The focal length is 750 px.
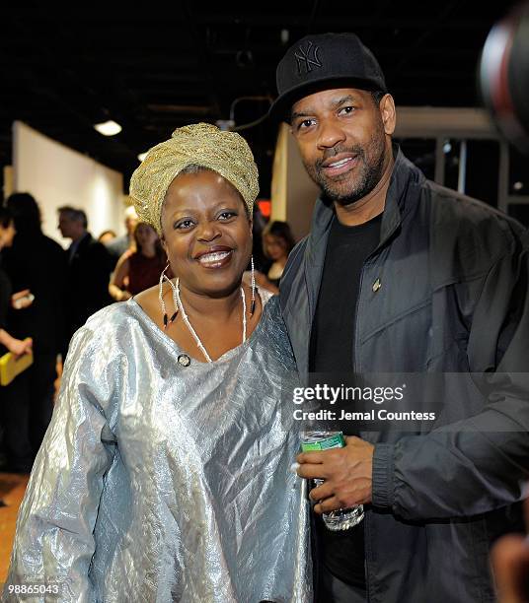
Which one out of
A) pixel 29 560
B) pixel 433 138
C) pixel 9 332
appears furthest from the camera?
pixel 433 138

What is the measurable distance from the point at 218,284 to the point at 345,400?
0.37 meters

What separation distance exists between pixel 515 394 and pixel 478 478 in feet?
0.55

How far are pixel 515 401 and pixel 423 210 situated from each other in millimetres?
450

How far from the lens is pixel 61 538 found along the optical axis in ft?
4.83

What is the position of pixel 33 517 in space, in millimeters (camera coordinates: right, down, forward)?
(-453, 424, 1478)

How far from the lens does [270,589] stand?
156 cm

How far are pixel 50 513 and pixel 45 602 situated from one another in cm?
17

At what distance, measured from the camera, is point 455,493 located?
54.7 inches

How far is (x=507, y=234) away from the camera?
4.76 feet

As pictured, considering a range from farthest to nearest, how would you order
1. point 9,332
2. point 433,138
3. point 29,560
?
1. point 433,138
2. point 9,332
3. point 29,560

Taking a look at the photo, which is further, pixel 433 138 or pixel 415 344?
pixel 433 138

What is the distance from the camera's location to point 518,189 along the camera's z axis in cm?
841

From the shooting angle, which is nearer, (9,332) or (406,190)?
(406,190)

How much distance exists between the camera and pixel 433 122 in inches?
281

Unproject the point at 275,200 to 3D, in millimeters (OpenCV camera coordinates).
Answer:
(157, -1402, 10461)

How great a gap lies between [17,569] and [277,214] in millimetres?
8133

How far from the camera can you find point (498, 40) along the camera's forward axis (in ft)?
1.92

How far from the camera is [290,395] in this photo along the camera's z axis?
160 cm

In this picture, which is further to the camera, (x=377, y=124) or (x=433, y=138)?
(x=433, y=138)

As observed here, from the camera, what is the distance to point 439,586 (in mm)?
1480

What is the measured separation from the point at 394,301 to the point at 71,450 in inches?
27.7

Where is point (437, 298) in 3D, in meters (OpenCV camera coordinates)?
(0.33, -0.01, 1.46)
